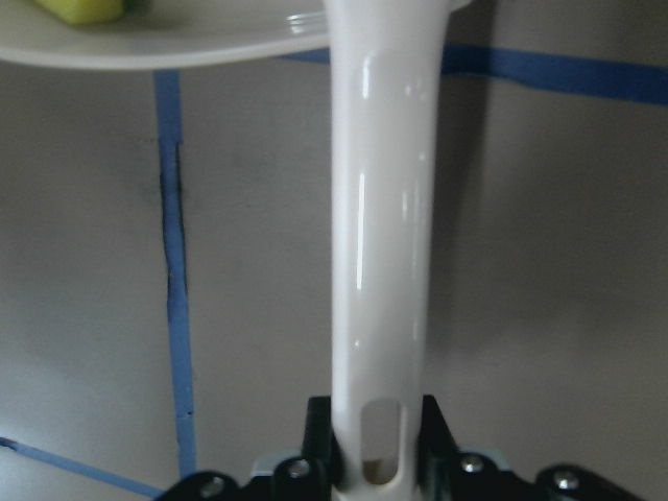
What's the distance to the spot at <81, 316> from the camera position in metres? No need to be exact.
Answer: Roughly 0.22 m.
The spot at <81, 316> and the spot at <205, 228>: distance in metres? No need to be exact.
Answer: Roughly 0.08 m.
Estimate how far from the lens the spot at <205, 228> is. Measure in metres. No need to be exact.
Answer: Roughly 0.19 m.
